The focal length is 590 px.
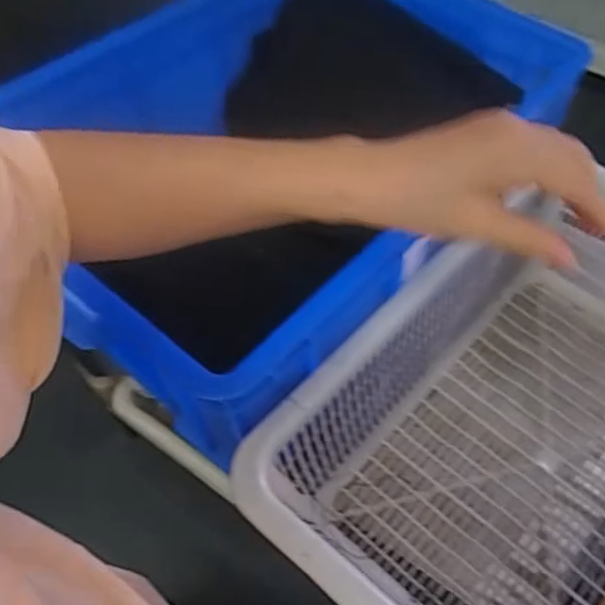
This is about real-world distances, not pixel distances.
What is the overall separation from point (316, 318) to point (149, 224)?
12.5 cm

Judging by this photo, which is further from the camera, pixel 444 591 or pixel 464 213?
pixel 444 591

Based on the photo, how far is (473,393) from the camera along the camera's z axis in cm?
56.9

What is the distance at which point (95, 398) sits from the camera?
986 mm

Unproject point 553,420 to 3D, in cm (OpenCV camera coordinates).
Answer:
(24.7, 11.6, 55.0)

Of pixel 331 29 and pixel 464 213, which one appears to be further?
pixel 331 29

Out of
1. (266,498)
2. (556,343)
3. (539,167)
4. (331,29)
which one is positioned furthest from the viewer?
(331,29)

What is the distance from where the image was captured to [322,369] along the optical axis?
45.1 centimetres

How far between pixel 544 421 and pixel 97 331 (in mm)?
406

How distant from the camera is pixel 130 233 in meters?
0.346

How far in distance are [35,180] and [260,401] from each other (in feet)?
0.621

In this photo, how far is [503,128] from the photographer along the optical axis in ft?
0.908

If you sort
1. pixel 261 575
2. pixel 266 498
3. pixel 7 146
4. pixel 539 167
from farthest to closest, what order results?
1. pixel 261 575
2. pixel 266 498
3. pixel 7 146
4. pixel 539 167

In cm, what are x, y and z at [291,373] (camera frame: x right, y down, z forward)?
(-0.7, 5.2, 42.8)

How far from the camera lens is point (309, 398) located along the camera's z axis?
43.3 cm

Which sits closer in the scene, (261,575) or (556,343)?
(556,343)

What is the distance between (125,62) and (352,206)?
367 mm

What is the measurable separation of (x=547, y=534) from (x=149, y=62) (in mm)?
556

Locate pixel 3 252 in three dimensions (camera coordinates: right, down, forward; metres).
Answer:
(-0.140, -0.022, 0.308)

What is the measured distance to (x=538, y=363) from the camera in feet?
1.933

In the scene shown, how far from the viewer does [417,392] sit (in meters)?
0.569

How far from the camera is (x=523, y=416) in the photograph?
0.553 meters

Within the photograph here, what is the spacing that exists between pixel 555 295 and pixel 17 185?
0.521m
